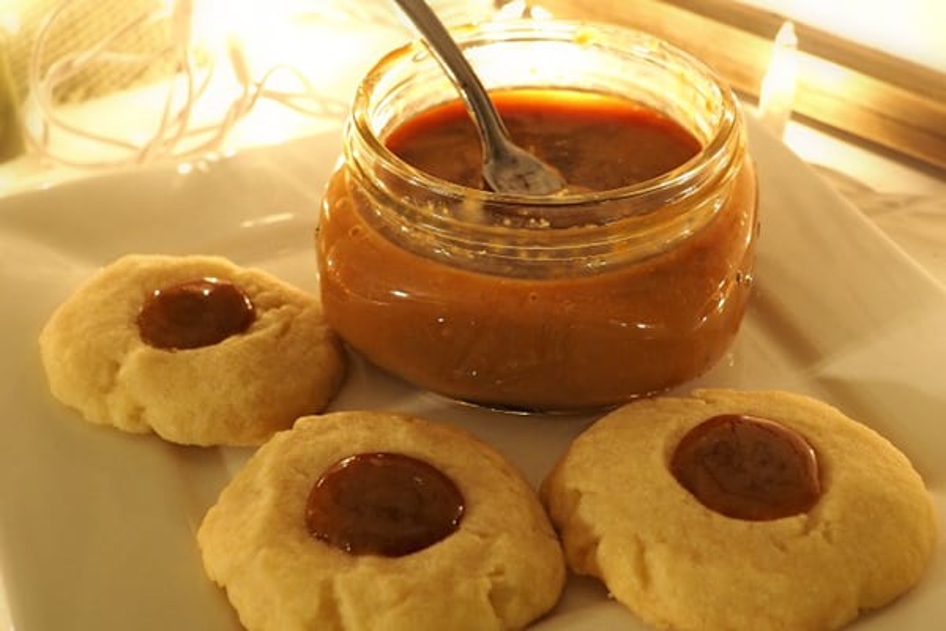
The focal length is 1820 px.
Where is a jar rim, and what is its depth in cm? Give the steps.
Position in the image: (557, 35)
Edge pixels: (355, 98), (737, 123)
Span in pixels = √((737 - 355)² + (123 - 98)²) = 383 px
Actual span ≈ 7.7 cm
Depth = focal length × actual span / span in pixels = 1820 × 7.7 / 383 = 36.6 cm
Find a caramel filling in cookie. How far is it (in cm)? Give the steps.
Position in the image: (383, 505)
Edge pixels: (306, 507), (462, 504)
Span in pixels = √((462 - 306)² + (507 - 504)²) = 156 px
Actual span ≈ 2.8 cm
Depth = focal length × actual span / span in pixels = 1820 × 2.8 / 156 = 32.7 cm
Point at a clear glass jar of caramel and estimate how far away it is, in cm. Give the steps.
Position in the image: (554, 254)
Edge pixels: (317, 251), (756, 191)
Span in pixels = √((756 - 317)² + (251 - 191)²) = 443 px
Actual span ≈ 8.7 cm
Depth = focal length × actual span / span in pixels = 1820 × 8.7 / 443 = 35.7 cm
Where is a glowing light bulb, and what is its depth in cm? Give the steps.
Position in the image: (779, 81)
Edge pixels: (771, 131), (789, 22)
Span in pixels = √((789 - 771)² + (131 - 22)²) = 110 px
Actual span ≈ 2.9 cm
Depth = focal length × actual span / span in pixels = 1820 × 2.9 / 110 = 48.0 cm
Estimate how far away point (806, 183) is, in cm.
41.6
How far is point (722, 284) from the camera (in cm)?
35.7
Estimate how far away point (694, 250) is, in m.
0.353
